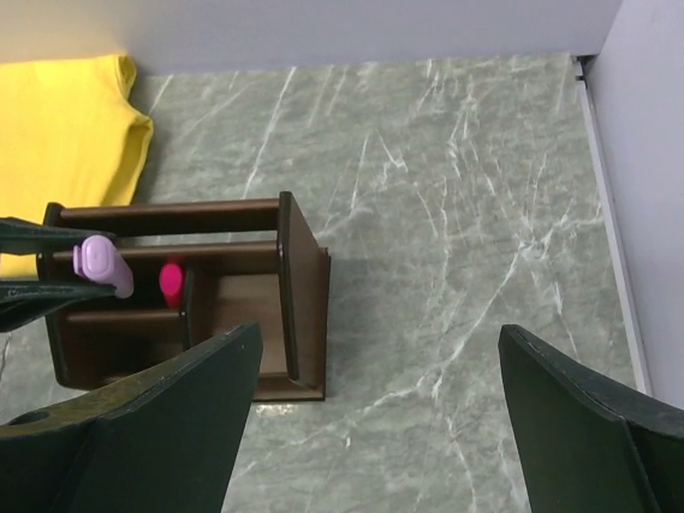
width of the purple-capped marker near (97, 262) (metres) = 0.020
